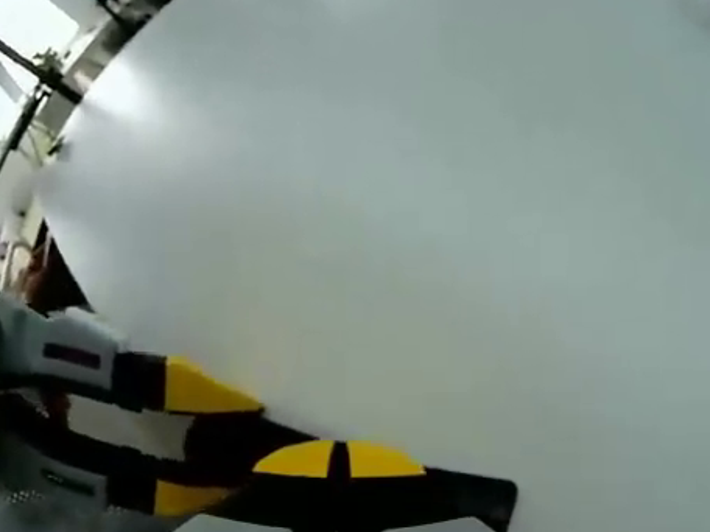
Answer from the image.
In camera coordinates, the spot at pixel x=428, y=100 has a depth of 17cm.
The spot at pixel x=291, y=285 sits 16cm from the camera.
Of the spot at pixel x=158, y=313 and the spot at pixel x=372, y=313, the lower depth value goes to the spot at pixel x=372, y=313.
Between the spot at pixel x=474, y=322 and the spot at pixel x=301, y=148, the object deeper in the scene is the spot at pixel x=301, y=148.
